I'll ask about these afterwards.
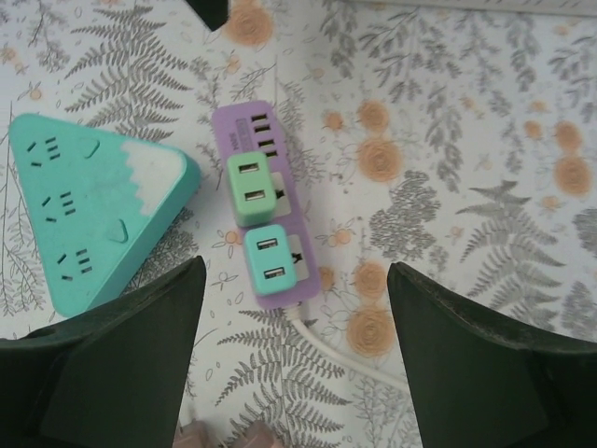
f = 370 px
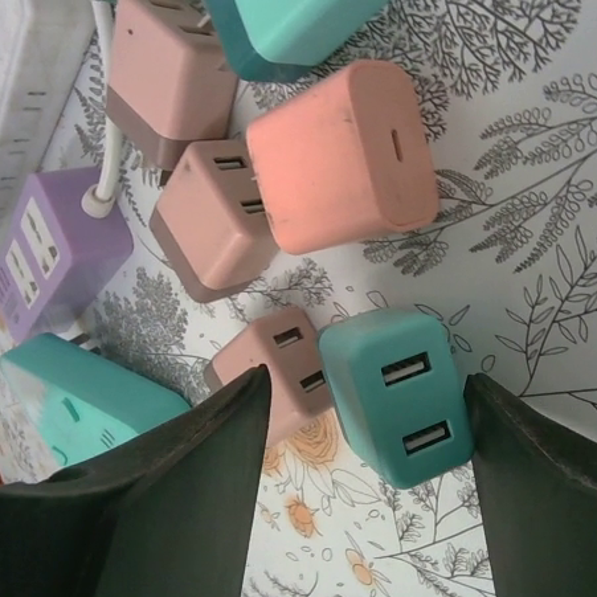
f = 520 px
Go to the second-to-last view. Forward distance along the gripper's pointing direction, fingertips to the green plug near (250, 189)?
7.9 cm

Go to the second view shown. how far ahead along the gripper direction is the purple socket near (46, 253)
11.2 cm

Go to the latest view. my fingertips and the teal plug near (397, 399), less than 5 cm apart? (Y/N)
Y

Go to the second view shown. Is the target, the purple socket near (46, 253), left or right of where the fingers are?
Left

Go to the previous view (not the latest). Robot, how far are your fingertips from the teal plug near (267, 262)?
7.3 cm

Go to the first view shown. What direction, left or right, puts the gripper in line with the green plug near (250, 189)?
Left

